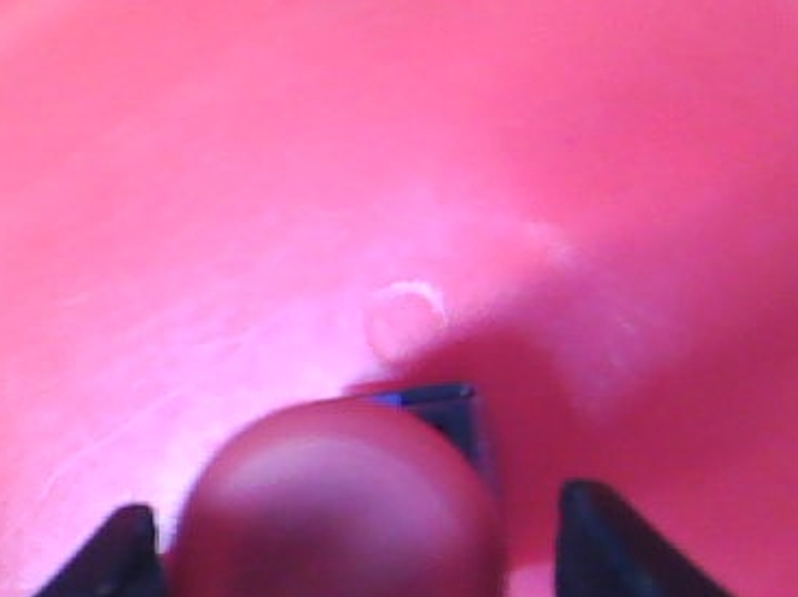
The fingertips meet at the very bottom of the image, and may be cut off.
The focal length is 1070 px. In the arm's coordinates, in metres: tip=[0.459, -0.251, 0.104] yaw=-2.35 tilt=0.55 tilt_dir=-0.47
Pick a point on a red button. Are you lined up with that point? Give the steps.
Red button: at (345, 574)
Going straight down, the gripper lands at: (376, 578)
Gap right in the picture ≈ -0.004 m
Gap up in the picture ≈ 0.001 m
Picture right, in the arm's axes = (cos(yaw), sin(yaw)) = (cos(-2.35), sin(-2.35)) = (-0.703, -0.711)
Picture up, in the arm's axes = (-sin(yaw), cos(yaw)) = (0.711, -0.703)
Move = gap right × picture right + gap up × picture up = -0.004 × (-0.703, -0.711) + 0.001 × (0.711, -0.703) = (0.004, 0.002) m
Goal = tip + move = (0.459, -0.251) + (0.004, 0.002) = (0.463, -0.249) m
Distance to move = √(0.004² + 0.002²) = 0.004 m
Lined up (within 0.02 m)? 0.004 < 0.02, so yes
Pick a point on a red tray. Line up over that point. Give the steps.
Red tray: at (97, 114)
Going straight down, the gripper lands at: (376, 578)
Gap right in the picture ≈ -0.067 m
Gap up in the picture ≈ 0.082 m
Picture right, in the arm's axes = (cos(yaw), sin(yaw)) = (cos(-2.35), sin(-2.35)) = (-0.703, -0.711)
Picture up, in the arm's axes = (-sin(yaw), cos(yaw)) = (0.711, -0.703)
Move = gap right × picture right + gap up × picture up = -0.067 × (-0.703, -0.711) + 0.082 × (0.711, -0.703) = (0.105, -0.010) m
Goal = tip + move = (0.459, -0.251) + (0.105, -0.010) = (0.564, -0.261) m
Distance to move = √(0.105² + (-0.010)²) = 0.105 m
Already lined up (within 0.02 m)? 0.105 ≥ 0.02, so no
